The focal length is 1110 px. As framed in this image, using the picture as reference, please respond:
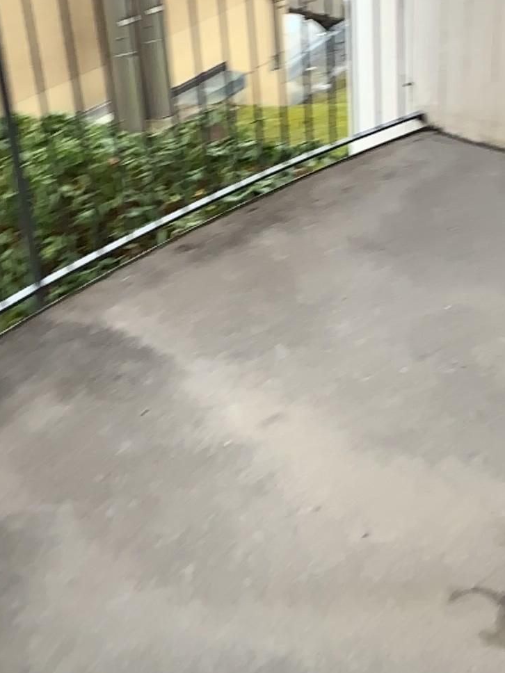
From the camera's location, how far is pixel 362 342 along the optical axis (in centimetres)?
283

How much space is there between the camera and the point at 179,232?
11.5ft

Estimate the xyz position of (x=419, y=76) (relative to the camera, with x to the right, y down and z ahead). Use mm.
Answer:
(645, -1006, 4194)

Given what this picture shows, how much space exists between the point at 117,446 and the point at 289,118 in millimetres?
1774

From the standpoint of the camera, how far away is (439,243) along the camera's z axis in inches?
132

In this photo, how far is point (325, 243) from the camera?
3397mm

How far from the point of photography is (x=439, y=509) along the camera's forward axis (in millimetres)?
2223

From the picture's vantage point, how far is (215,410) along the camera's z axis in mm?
2594

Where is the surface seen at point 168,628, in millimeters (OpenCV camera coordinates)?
(-141, 500, 1983)

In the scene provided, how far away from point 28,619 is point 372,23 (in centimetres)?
296

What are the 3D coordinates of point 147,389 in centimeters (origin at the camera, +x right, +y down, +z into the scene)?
(-25, 12, 270)

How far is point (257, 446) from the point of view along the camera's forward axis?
8.05ft

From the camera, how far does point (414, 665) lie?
73.6 inches

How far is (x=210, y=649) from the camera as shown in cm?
194
